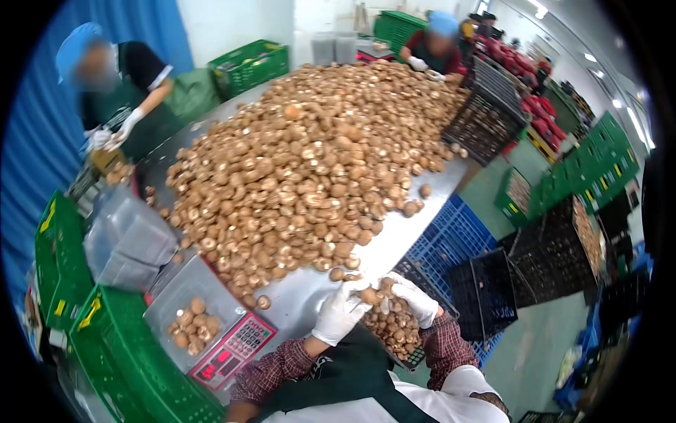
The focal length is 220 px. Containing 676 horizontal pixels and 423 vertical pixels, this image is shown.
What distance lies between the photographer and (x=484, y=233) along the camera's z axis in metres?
1.454

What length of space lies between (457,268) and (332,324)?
4.035 ft

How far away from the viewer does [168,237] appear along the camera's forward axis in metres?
0.505

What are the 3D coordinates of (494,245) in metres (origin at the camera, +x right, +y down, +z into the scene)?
(1.382, 0.356, 1.406)

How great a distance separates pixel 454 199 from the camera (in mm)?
1526

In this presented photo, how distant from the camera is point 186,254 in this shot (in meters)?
0.588

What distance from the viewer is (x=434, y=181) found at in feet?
2.602

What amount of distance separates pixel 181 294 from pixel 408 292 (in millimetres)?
537

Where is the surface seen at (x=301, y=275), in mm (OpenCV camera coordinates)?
(-79, 209, 602)

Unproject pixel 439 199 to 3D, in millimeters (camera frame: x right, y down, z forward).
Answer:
(424, -15, 760)

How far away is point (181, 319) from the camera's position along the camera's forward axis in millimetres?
371

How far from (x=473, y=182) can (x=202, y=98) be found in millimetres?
2566

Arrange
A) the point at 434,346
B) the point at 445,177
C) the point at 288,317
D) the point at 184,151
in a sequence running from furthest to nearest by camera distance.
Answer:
the point at 445,177
the point at 184,151
the point at 288,317
the point at 434,346

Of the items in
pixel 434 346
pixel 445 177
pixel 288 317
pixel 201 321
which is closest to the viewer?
pixel 434 346

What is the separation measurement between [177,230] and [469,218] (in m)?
1.877

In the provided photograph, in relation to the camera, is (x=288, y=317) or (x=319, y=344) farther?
(x=288, y=317)

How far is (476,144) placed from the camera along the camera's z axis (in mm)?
834

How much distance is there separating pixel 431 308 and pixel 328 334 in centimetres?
19.9

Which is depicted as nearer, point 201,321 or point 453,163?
point 201,321

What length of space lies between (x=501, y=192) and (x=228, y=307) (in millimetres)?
2555

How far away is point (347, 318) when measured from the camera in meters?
0.346

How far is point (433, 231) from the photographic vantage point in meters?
1.404

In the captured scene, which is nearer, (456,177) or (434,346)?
(434,346)
